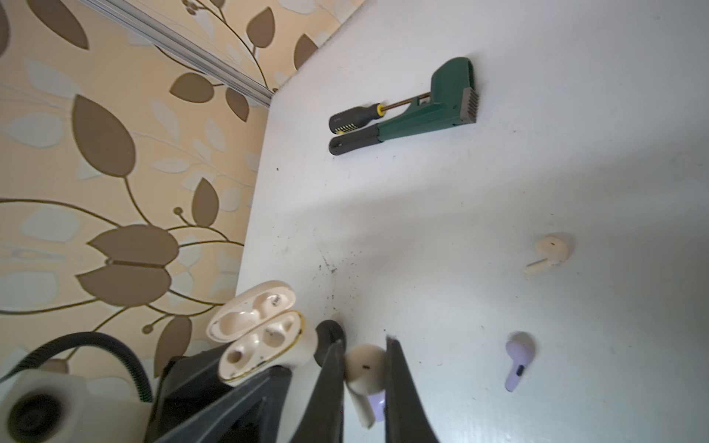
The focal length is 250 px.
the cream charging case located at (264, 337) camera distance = 14.0 centimetres
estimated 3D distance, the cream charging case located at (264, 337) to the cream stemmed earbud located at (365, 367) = 7.2 centimetres
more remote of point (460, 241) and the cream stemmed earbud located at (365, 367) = point (460, 241)
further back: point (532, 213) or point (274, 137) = point (274, 137)
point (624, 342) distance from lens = 14.0 centimetres
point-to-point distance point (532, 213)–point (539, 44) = 13.8 centimetres
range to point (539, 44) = 21.0 centimetres
